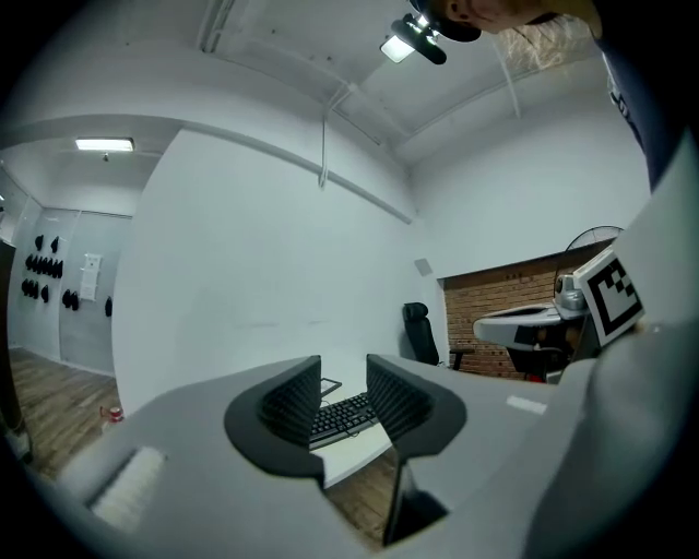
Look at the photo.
- distance the keyboard at (344, 415) to the spot at (388, 134) (meters): 2.9
- distance camera to the keyboard at (344, 415) (meters): 0.4
- straight-line distance the spot at (371, 203) to the spot at (477, 302) (meters): 1.6
